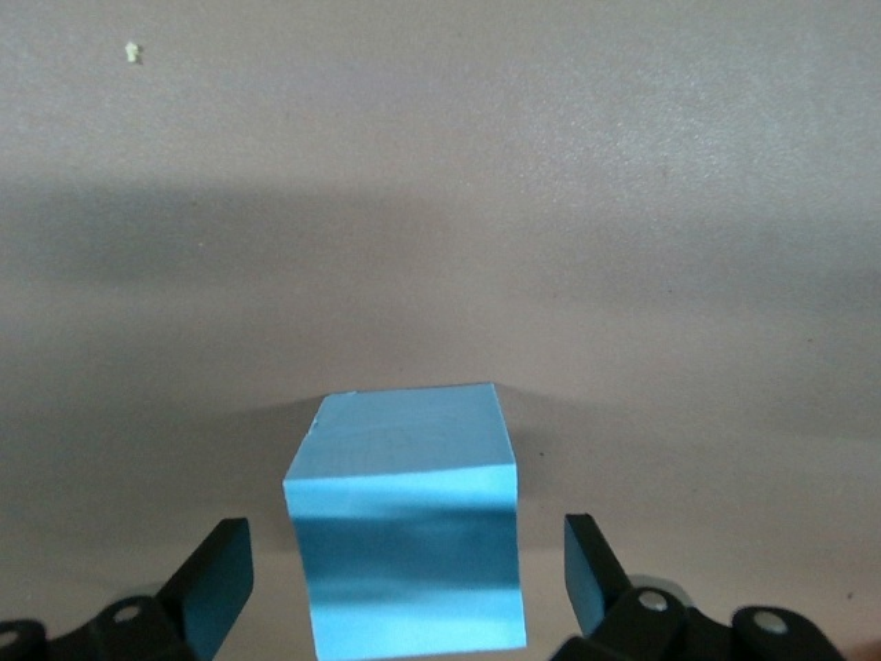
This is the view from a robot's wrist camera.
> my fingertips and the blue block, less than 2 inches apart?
yes
